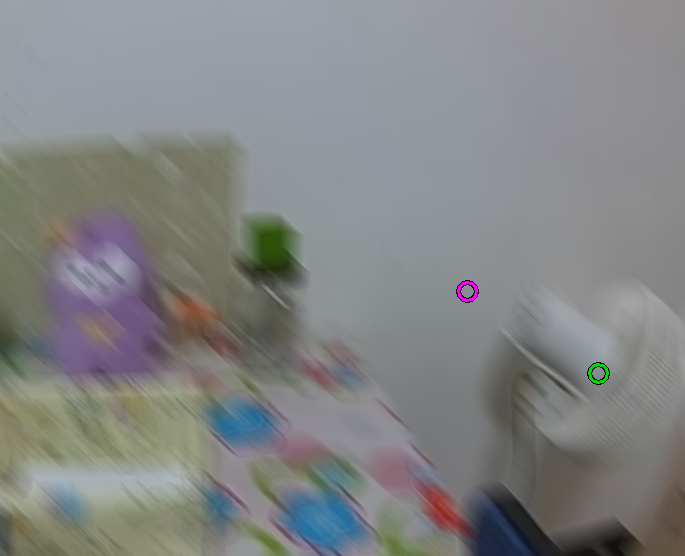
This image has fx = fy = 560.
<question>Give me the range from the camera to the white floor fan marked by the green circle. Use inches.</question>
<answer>Approximately 30.1 inches.</answer>
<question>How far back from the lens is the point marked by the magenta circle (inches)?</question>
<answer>Approximately 35.3 inches.</answer>
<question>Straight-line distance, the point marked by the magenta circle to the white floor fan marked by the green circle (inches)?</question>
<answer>Approximately 9.9 inches.</answer>
